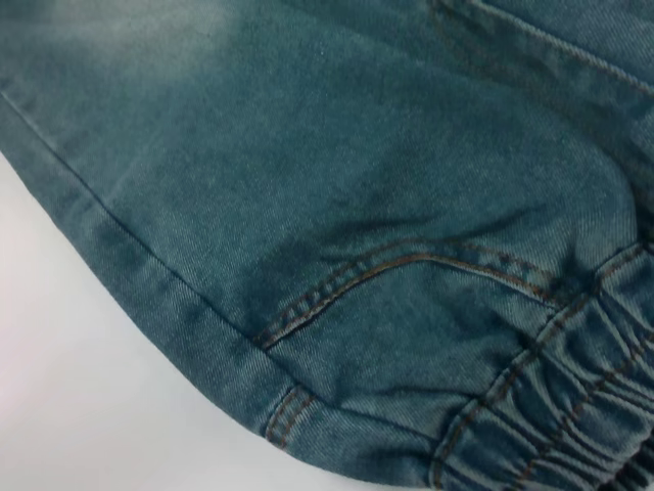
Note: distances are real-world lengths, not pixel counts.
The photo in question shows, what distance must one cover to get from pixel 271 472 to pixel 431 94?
156 mm

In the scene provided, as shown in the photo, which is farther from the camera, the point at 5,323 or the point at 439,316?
the point at 5,323

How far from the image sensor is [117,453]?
0.24 metres

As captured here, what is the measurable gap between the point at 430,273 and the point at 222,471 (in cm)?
10.3

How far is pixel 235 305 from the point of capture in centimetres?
24.5

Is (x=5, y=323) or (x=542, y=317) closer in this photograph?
(x=542, y=317)

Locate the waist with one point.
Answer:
(553, 419)

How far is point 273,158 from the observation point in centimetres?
26.7

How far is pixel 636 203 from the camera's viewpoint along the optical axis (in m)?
0.21

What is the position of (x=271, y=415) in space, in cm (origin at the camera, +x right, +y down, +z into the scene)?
(-2.2, 6.0, 22.3)

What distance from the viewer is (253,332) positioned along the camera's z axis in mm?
238

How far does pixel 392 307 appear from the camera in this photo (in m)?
0.22

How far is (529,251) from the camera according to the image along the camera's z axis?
0.21m

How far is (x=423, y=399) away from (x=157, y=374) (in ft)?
0.36

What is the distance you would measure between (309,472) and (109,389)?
0.09m

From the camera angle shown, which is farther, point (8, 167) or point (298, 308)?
point (8, 167)

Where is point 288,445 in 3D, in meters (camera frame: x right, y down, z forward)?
(-0.016, 0.069, 0.217)

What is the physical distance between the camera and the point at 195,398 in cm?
24.0
